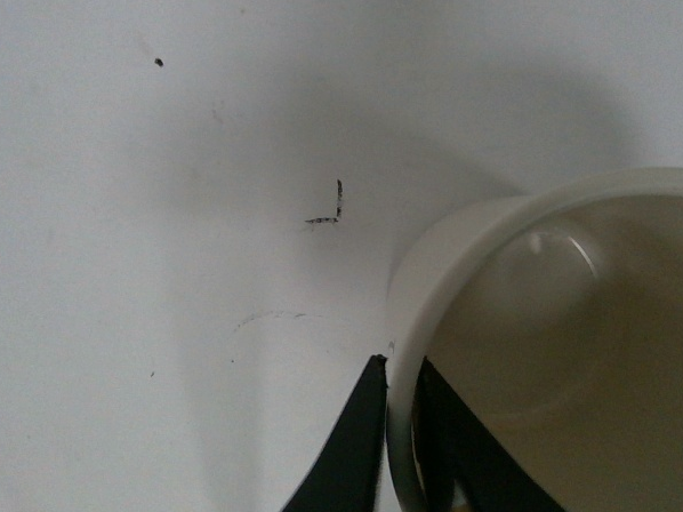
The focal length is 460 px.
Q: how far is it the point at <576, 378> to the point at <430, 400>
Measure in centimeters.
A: It's about 10.1 centimeters.
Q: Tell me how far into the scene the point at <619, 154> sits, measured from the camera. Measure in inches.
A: Approximately 6.2 inches.
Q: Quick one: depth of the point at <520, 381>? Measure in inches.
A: Looks like 6.3 inches.
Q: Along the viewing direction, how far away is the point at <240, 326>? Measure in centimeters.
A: It's roughly 16.5 centimeters from the lens.
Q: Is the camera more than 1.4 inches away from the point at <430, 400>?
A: yes
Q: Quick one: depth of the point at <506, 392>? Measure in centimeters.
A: Approximately 15.9 centimeters.
